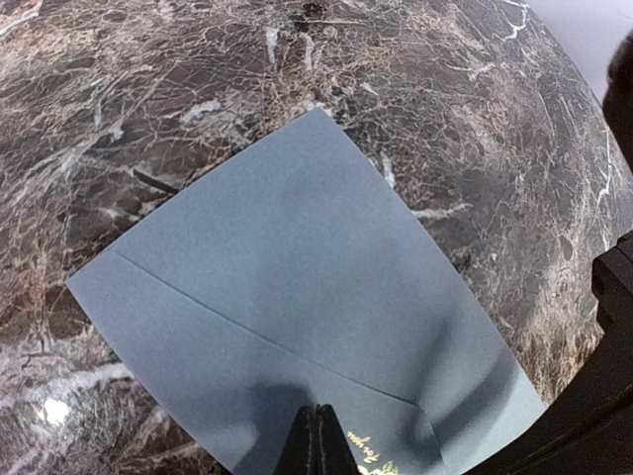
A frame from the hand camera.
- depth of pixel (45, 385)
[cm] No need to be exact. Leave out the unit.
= 7
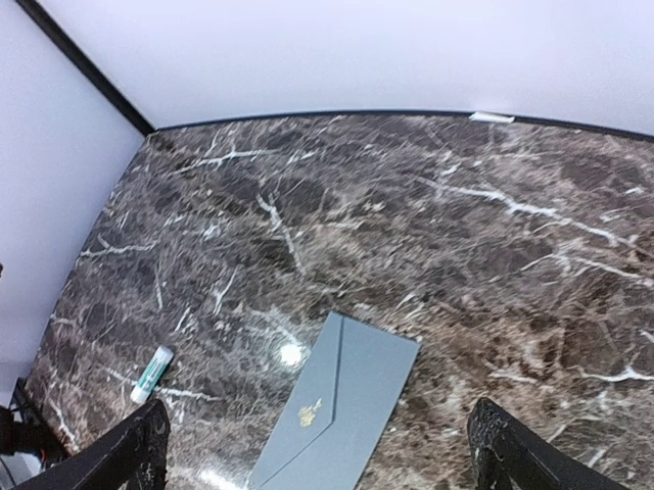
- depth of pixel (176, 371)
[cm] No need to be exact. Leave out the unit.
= 43
